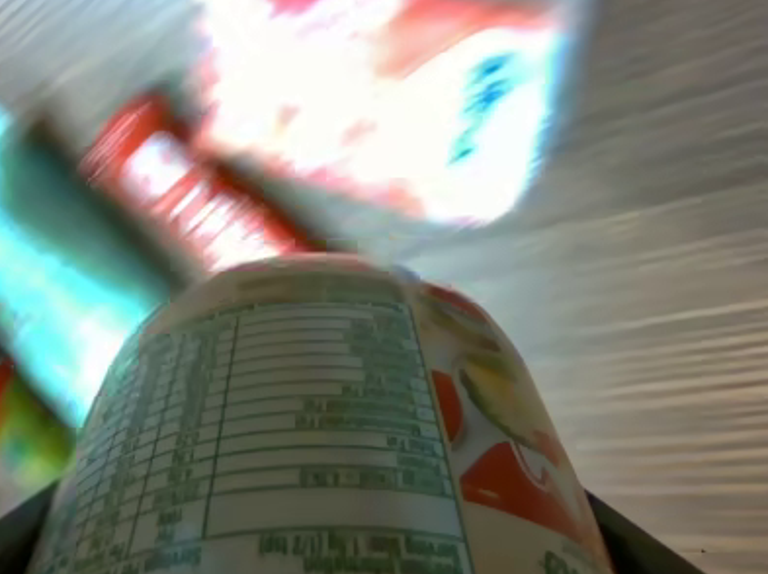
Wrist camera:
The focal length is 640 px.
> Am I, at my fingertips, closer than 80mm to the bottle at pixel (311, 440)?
yes
